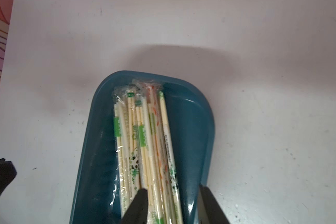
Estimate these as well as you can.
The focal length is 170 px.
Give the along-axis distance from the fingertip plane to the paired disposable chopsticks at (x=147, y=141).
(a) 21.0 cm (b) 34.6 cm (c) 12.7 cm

c

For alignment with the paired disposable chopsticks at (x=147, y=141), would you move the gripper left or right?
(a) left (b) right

a

